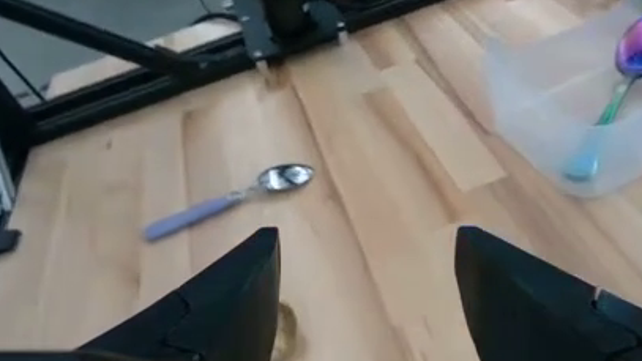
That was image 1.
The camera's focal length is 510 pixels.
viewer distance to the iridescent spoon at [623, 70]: 44.2 cm
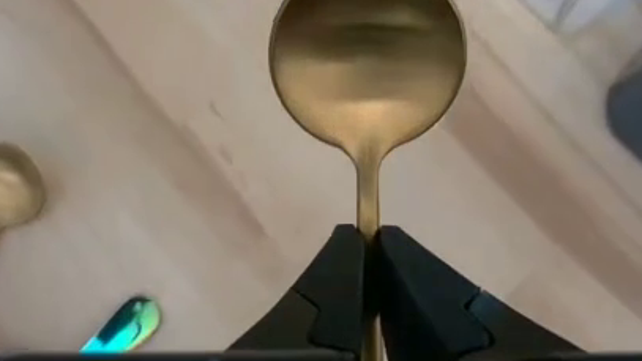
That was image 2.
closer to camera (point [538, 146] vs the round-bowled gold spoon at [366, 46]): the round-bowled gold spoon at [366, 46]
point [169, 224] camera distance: 25.9 cm
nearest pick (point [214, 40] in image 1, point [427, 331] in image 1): point [427, 331] in image 1
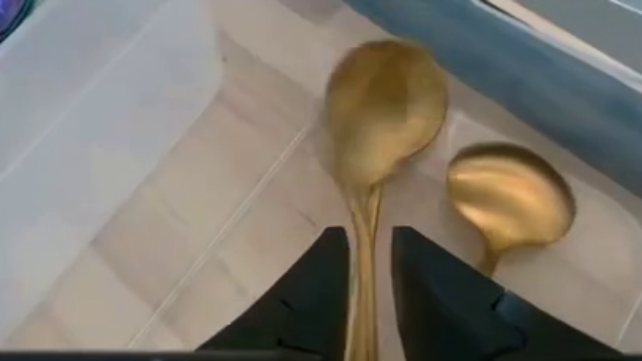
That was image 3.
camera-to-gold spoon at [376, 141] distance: 15.9 cm
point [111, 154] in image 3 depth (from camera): 16.1 cm
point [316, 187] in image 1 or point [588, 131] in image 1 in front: point [588, 131] in image 1
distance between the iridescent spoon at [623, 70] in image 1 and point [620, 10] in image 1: 6.1 cm
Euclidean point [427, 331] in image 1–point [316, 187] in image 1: 16.9 cm
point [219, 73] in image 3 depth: 19.3 cm
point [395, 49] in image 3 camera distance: 16.5 cm
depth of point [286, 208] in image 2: 26.4 cm
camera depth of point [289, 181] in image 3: 18.0 cm
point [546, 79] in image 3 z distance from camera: 15.3 cm
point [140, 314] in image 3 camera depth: 16.9 cm
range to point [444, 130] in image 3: 18.0 cm
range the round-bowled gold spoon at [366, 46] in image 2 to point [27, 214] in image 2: 21.1 cm
